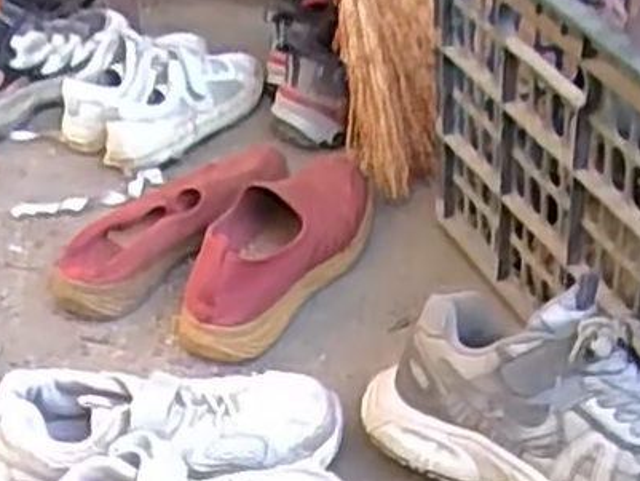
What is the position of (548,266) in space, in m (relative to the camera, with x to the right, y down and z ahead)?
(0.162, 0.018, 0.788)

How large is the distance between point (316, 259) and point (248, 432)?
0.678 ft

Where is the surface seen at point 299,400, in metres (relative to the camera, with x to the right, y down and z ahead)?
(-0.013, 0.102, 0.715)

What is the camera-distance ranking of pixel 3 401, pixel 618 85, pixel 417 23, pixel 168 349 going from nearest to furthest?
pixel 618 85
pixel 3 401
pixel 168 349
pixel 417 23

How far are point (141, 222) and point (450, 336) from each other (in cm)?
33.6

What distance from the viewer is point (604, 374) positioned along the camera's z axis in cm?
63.6

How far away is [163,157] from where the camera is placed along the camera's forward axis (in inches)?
40.92

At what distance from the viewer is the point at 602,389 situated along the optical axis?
63.6cm

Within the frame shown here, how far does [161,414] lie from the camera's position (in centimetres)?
66.8

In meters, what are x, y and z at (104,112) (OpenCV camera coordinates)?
(-0.195, -0.116, 1.033)

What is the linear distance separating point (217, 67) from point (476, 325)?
1.699 ft

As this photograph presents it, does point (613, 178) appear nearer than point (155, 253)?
Yes

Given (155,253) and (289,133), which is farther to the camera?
(289,133)

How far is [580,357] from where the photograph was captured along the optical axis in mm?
637

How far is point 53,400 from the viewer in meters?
0.724

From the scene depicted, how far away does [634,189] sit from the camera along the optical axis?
0.647m

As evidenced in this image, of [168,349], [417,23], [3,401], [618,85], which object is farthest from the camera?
[417,23]

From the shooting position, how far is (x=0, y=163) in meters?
1.075

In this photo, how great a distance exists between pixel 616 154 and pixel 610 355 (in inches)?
4.69

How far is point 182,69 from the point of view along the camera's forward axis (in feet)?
3.519

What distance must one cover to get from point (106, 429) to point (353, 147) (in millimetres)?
413

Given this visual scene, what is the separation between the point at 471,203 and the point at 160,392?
1.065 feet

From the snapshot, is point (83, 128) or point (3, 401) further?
point (83, 128)
